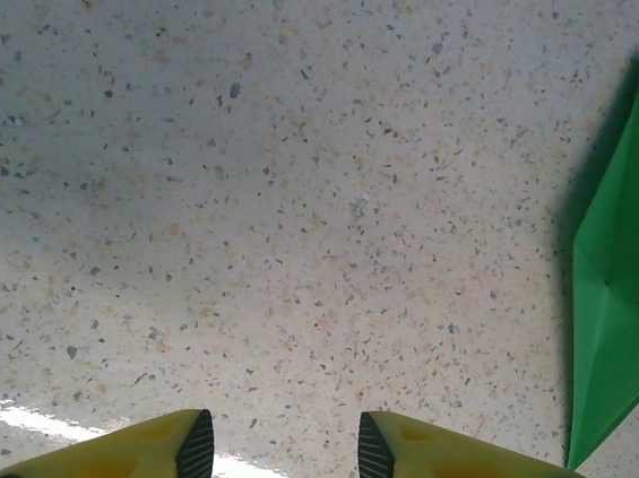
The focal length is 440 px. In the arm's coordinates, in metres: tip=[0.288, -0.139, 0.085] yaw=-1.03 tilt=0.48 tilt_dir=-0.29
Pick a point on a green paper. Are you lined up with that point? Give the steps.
Green paper: pixel (607, 243)
Going straight down, the gripper lands at: (213, 333)
Gap right in the image ≈ 0.192 m
Gap up in the image ≈ 0.028 m
Image right, in the arm's axes = (cos(yaw), sin(yaw)) = (cos(-1.03), sin(-1.03)) = (0.515, -0.857)
Image up, in the arm's axes = (-sin(yaw), cos(yaw)) = (0.857, 0.515)
Move = gap right × image right + gap up × image up = 0.192 × (0.515, -0.857) + 0.028 × (0.857, 0.515) = (0.123, -0.150) m
Goal = tip + move = (0.288, -0.139) + (0.123, -0.150) = (0.411, -0.289) m
Length of the move = √(0.123² + (-0.150)²) = 0.194 m
Lined up (within 0.02 m)? 0.194 ≥ 0.02, so no
